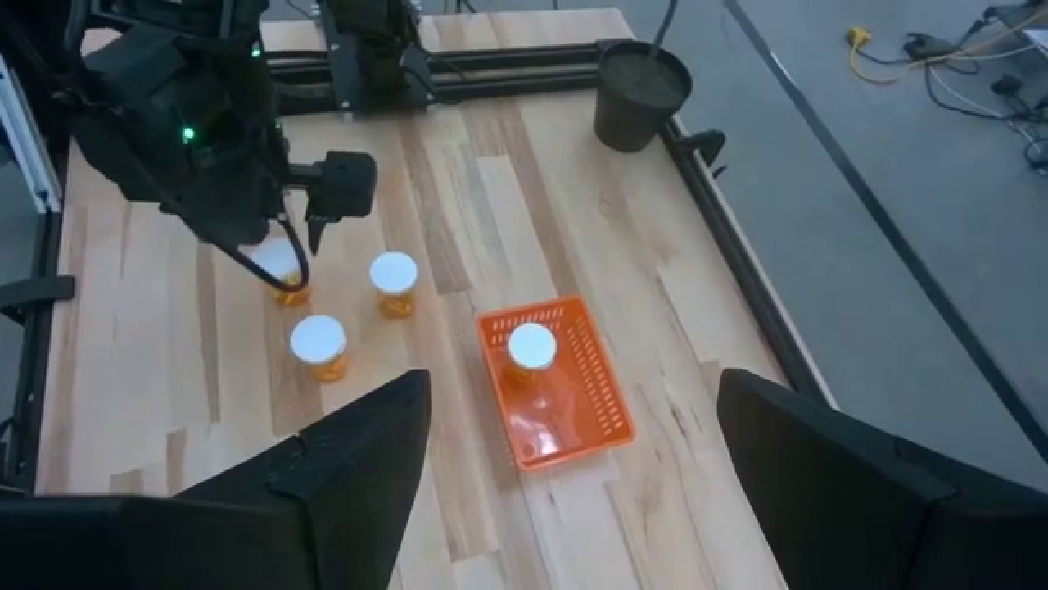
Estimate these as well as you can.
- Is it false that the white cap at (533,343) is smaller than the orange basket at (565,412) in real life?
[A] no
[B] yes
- [A]
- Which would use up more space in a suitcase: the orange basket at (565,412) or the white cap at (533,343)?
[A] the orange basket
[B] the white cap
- [A]
